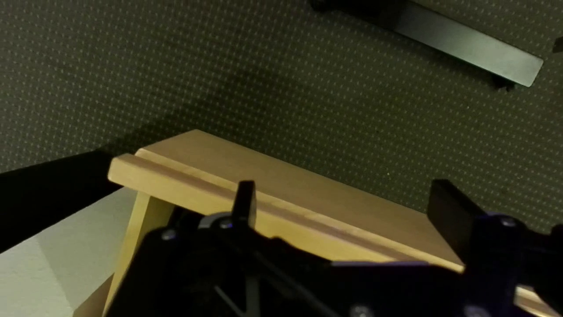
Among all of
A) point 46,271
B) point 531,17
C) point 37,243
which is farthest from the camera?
point 531,17

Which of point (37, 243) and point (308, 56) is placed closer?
point (37, 243)

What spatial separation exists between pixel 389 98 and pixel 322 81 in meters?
0.21

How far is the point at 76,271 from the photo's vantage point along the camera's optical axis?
16.47 inches

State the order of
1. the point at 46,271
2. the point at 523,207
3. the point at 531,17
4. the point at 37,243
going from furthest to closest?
the point at 523,207 → the point at 531,17 → the point at 37,243 → the point at 46,271

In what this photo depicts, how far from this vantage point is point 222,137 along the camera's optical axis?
1001 mm

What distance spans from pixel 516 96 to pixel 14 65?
1484 mm

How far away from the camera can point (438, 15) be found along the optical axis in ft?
2.81

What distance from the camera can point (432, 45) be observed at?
0.88 m

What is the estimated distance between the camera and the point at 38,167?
0.78m

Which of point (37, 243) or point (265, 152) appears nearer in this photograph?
point (37, 243)

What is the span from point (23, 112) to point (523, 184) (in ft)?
5.10

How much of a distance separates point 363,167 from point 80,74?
0.90 m

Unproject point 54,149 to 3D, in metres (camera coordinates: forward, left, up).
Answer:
(1.014, 0.716, 0.030)

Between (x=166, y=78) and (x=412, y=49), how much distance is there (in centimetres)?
73.0

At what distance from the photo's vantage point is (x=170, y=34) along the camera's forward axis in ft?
3.10

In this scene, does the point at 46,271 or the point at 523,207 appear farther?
the point at 523,207

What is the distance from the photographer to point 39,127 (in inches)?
39.35

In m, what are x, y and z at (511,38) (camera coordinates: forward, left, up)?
(0.913, -0.647, 0.341)

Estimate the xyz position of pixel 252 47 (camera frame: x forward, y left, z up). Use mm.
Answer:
(946, 88, 327)

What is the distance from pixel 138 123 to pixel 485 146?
1065 millimetres

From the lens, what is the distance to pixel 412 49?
93.2cm

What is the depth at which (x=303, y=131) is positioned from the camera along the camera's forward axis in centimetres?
99.1
